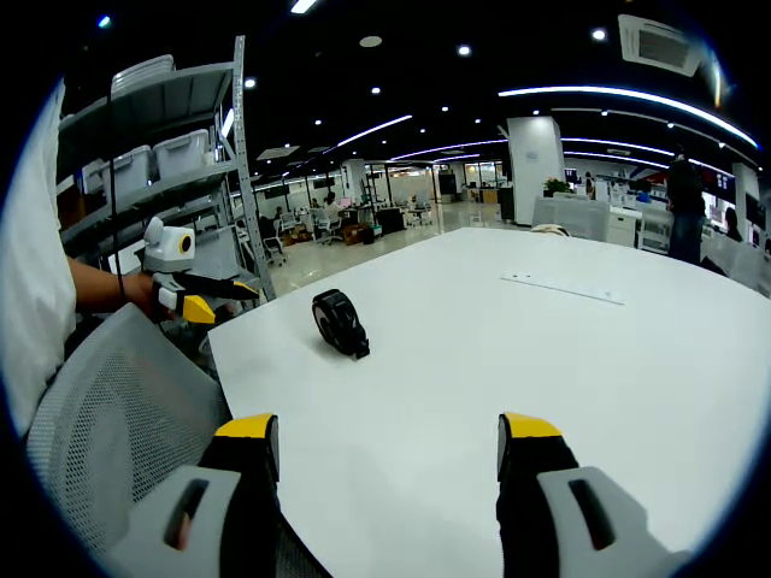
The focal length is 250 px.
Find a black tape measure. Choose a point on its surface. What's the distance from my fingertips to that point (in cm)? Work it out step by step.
Where the fingertips would meet: at (396, 413), depth ≈ 12.5 cm
Black tape measure: at (335, 316), depth ≈ 35.1 cm
Forward = object depth - fingertip depth = 35.1 - 12.5 = 22.6 cm
Right of the fingertips ≈ -7.9 cm
Down from the fingertips ≈ -3.6 cm
Straight-line distance = sqrt(forward^2 + right^2 + down^2) = sqrt(22.6^2 + (-7.9)^2 + (-3.6)^2) = 24.2 cm
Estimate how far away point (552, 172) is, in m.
3.953
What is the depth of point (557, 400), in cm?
21.9
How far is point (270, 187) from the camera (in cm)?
498.8
